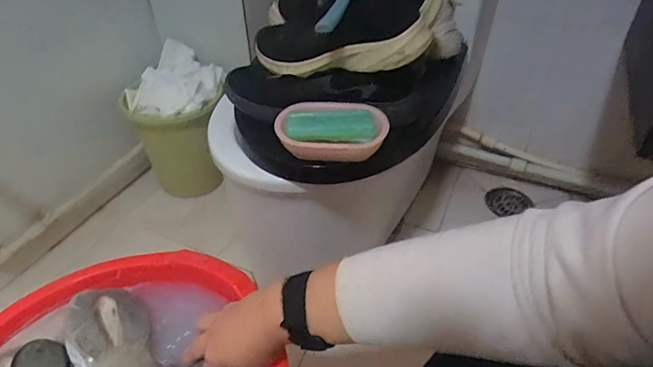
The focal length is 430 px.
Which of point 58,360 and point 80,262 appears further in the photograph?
point 80,262

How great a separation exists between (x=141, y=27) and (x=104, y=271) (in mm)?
743

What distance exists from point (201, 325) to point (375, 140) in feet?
0.982

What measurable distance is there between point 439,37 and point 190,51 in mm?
672

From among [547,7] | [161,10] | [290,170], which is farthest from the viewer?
[161,10]

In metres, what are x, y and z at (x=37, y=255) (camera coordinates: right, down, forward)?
(-0.646, 0.162, 0.955)

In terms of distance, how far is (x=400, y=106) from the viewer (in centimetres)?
59.7

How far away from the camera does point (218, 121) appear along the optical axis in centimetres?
67.6

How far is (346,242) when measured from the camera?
72.7cm

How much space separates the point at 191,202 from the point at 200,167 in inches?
5.85

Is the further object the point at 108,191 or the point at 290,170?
the point at 108,191

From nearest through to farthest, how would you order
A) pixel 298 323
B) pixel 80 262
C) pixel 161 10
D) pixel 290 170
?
pixel 298 323 → pixel 290 170 → pixel 80 262 → pixel 161 10

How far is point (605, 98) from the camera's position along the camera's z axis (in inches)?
43.06

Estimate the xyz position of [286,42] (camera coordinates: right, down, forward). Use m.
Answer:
(-0.067, -0.240, 0.727)

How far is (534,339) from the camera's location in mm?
295

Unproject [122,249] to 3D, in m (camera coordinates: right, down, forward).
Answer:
(-0.475, 0.154, 0.994)

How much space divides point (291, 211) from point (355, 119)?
0.630ft

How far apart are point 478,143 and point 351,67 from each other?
75.9 centimetres

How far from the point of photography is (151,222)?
1049mm

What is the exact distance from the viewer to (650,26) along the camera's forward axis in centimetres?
76.9

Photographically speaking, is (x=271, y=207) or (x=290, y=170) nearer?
(x=290, y=170)

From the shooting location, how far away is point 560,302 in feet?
0.906

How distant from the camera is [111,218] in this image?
1020 millimetres
